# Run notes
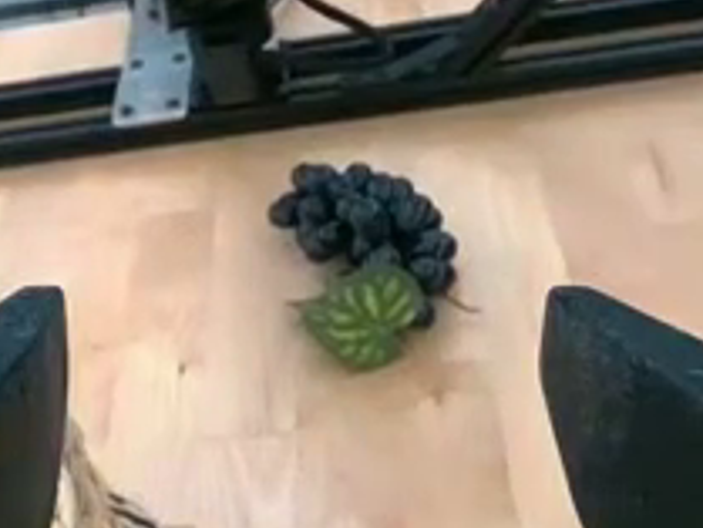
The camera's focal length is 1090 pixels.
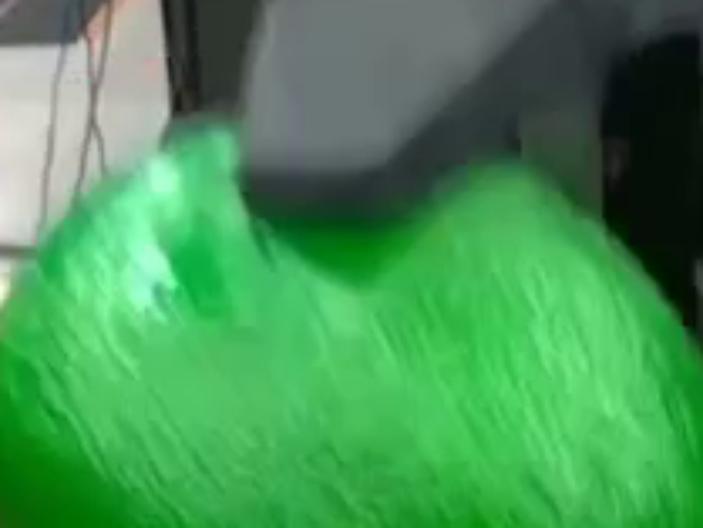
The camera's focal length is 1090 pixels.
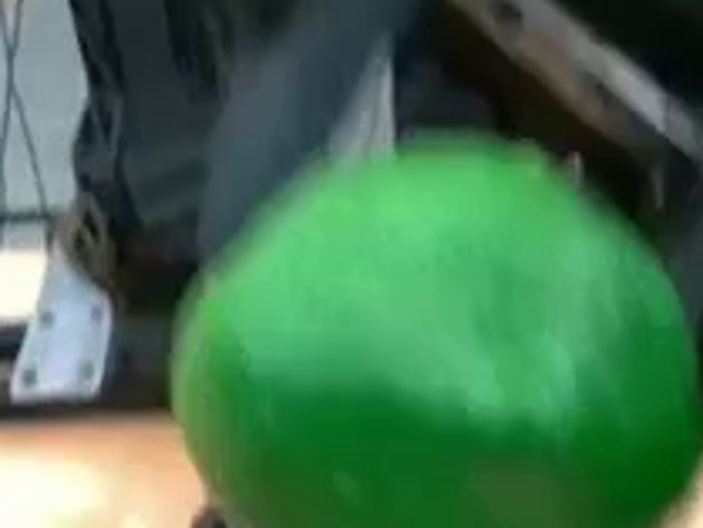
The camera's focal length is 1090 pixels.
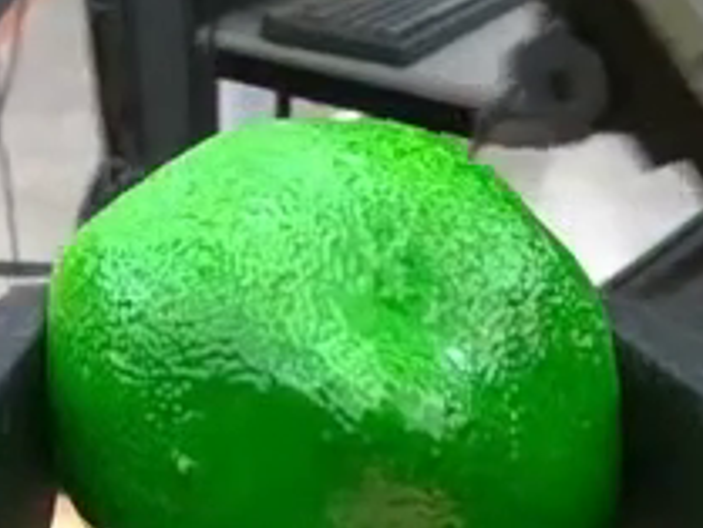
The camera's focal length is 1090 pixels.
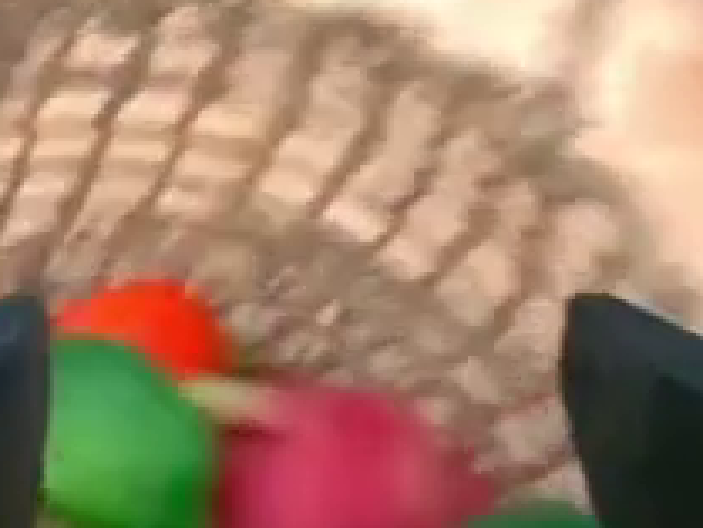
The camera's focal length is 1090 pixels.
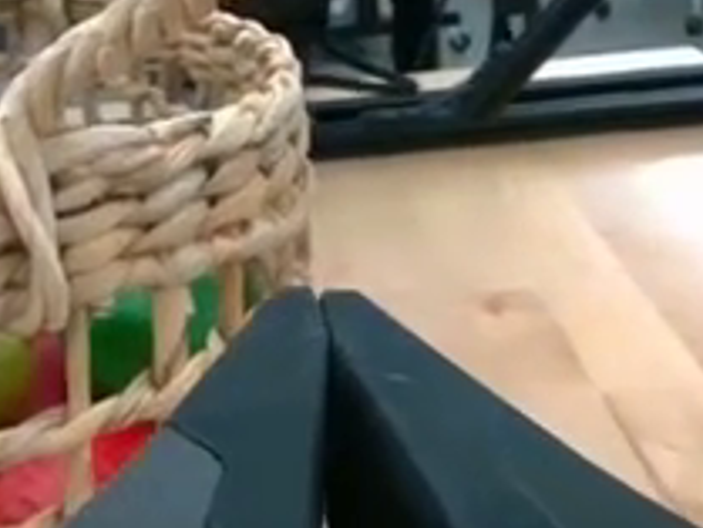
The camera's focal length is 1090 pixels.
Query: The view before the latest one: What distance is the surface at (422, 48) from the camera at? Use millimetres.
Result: 291
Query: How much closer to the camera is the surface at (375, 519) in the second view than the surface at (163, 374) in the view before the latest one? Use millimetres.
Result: 228
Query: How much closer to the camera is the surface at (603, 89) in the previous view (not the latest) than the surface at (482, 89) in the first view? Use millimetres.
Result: 159
